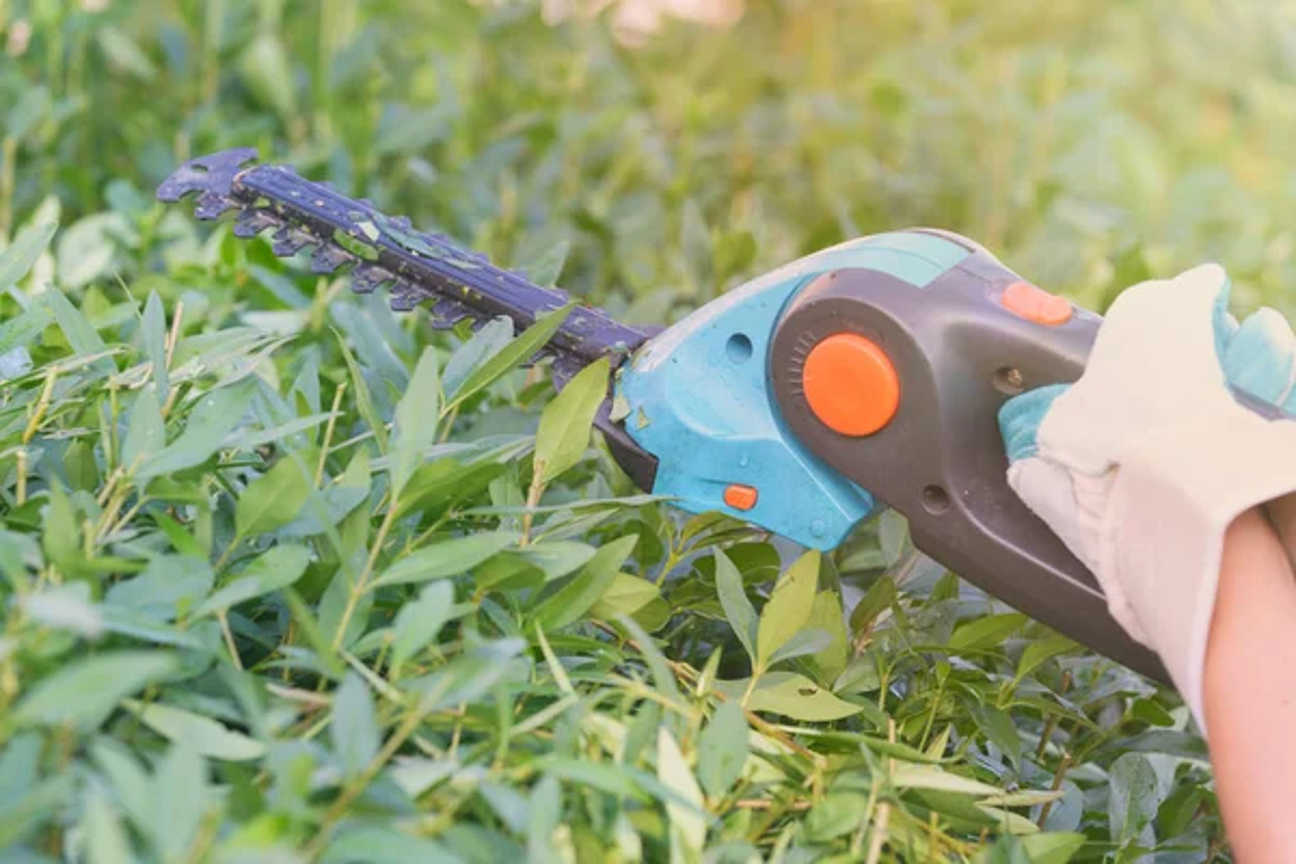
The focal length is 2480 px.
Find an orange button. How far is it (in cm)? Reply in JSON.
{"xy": [852, 385], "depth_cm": 85.8}
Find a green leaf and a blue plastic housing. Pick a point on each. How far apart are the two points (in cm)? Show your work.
Green leaf: pixel (91, 687), depth ≈ 68.6 cm
Blue plastic housing: pixel (739, 405), depth ≈ 89.2 cm
Difference in the image plane ≈ 20.3 cm
Depth difference = 89.2 − 68.6 = 20.6 cm
Straight-line distance = √(difference in the image plane² + depth difference²) = √(20.3² + 20.6²) = 28.9 cm
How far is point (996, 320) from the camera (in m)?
0.84
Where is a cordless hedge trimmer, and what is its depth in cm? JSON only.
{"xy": [772, 383], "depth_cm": 88.5}
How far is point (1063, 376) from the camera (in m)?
0.83
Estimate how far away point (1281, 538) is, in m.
0.81
